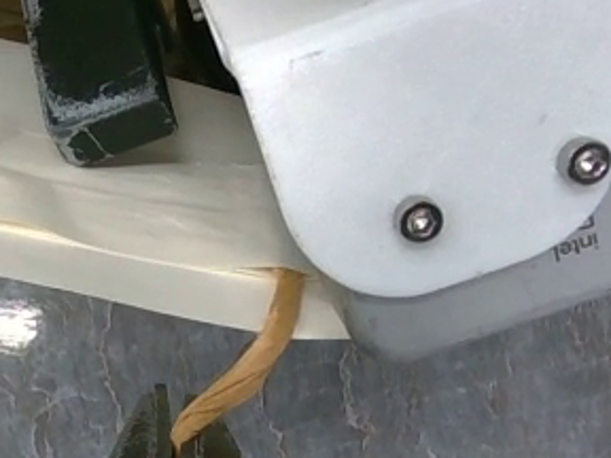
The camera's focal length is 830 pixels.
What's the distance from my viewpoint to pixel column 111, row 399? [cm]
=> 36.7 centimeters.
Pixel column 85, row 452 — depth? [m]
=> 0.365 meters.
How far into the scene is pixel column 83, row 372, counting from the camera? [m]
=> 0.363 meters.
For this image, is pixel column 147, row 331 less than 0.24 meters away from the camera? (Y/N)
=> N.
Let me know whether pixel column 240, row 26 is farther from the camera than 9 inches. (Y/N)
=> N.
